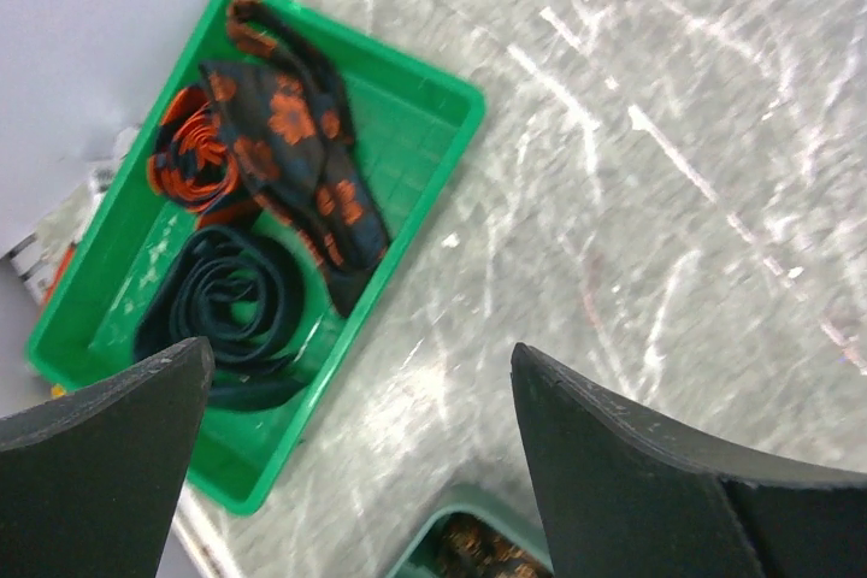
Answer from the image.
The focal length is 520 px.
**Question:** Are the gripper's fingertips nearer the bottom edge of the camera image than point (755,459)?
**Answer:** No.

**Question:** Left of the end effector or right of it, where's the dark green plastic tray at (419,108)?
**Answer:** Hmm, right.

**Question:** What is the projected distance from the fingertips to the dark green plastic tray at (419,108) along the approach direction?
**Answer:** 32.1 cm from the fingertips.

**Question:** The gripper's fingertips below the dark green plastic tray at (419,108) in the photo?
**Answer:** Yes.

